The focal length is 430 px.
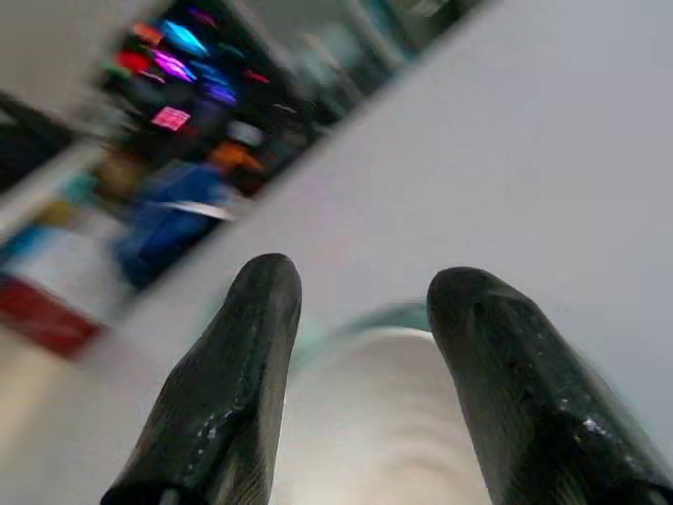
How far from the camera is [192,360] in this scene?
0.063m

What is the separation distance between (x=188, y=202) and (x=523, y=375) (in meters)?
0.921

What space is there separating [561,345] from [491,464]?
26mm

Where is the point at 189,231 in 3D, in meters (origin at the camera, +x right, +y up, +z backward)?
(-0.302, 0.028, -0.889)

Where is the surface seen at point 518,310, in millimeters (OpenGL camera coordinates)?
(31, -11, -72)

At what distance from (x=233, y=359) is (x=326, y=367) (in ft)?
0.531

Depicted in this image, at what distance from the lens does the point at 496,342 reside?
0.226 feet

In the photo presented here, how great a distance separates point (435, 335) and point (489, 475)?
0.101 feet

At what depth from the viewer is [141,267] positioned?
3.023 feet

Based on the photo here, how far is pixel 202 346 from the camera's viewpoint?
2.57 inches

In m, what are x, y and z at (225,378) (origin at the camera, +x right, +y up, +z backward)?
(-0.015, -0.019, -0.060)

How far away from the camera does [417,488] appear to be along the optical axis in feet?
0.606

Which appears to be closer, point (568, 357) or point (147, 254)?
point (568, 357)

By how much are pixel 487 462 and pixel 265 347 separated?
4.6 centimetres

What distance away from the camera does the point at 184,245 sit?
902 millimetres

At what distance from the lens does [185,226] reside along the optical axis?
886 mm

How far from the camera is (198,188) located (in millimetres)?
934

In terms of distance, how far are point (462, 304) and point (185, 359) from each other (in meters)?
0.051

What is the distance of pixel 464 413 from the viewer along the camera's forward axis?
0.088 m

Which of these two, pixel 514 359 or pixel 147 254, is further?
pixel 147 254
